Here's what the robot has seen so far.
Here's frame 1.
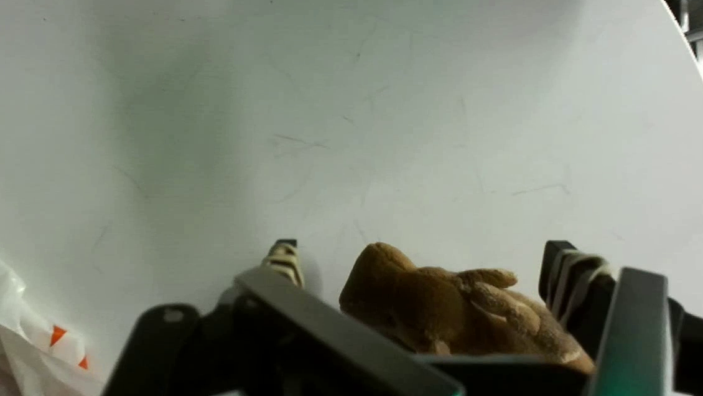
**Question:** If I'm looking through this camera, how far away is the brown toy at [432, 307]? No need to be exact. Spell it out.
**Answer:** twenty-four centimetres

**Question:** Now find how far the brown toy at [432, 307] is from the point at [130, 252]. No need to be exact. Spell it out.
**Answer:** twenty-one centimetres

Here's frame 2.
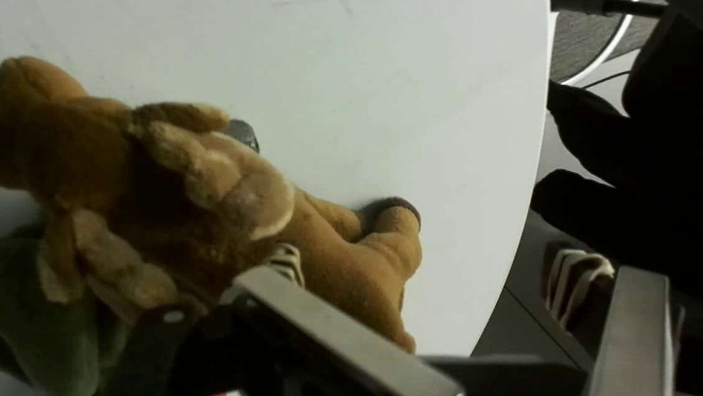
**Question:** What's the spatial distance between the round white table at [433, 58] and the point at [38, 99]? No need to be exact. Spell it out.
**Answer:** nineteen centimetres

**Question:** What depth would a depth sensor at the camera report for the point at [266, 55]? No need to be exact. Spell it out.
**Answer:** twenty-two centimetres

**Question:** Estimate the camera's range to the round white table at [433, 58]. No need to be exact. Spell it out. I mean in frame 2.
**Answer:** twenty-five centimetres

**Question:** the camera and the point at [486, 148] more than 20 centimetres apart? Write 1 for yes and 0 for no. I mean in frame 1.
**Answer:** 1

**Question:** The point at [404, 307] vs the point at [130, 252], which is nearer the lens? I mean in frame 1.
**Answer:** the point at [404, 307]

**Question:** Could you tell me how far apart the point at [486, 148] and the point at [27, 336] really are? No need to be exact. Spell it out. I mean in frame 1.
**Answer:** thirty-three centimetres

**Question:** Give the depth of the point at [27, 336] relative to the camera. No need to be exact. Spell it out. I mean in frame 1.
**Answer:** twenty-nine centimetres

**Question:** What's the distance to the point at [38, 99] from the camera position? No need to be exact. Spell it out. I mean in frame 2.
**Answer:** fifteen centimetres

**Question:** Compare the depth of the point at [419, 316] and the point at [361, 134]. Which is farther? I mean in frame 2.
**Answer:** the point at [419, 316]

